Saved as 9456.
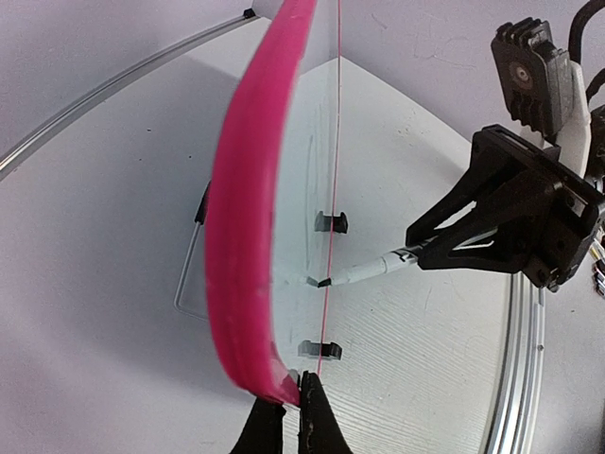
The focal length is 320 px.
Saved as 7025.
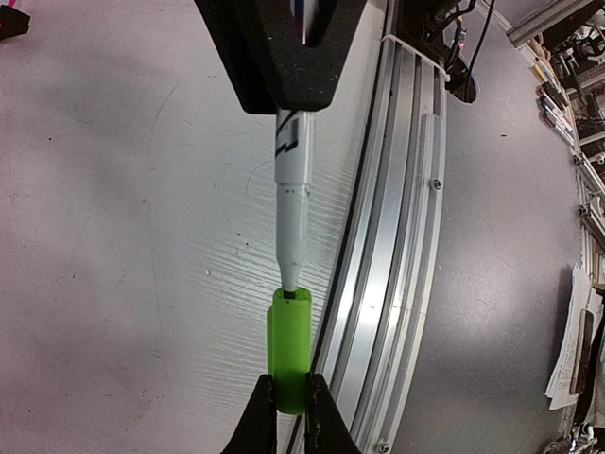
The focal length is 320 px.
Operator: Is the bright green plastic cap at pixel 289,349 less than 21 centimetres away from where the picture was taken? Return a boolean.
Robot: True
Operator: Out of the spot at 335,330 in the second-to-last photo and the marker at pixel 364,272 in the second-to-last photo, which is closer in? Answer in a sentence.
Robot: That would be the marker at pixel 364,272 in the second-to-last photo.
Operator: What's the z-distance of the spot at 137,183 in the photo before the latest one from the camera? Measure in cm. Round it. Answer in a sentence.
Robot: That's 35 centimetres.
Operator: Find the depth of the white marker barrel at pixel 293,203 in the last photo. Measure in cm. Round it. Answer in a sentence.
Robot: That's 8 centimetres.
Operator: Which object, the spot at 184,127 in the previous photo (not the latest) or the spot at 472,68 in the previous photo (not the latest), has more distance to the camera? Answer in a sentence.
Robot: That's the spot at 472,68 in the previous photo (not the latest).
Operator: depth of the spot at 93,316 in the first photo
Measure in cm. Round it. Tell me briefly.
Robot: Roughly 26 centimetres from the viewpoint.
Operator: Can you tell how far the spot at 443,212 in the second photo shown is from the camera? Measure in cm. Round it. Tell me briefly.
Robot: Somewhere near 29 centimetres.
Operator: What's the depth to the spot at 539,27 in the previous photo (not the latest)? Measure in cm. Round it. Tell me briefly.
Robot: Around 10 centimetres.
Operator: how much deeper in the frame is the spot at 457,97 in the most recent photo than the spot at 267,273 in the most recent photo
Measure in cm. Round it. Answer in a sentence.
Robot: I'd say 12 centimetres.
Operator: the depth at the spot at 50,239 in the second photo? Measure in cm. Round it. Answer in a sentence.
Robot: The depth is 17 centimetres.
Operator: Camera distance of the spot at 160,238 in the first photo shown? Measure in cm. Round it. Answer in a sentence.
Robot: That's 32 centimetres.
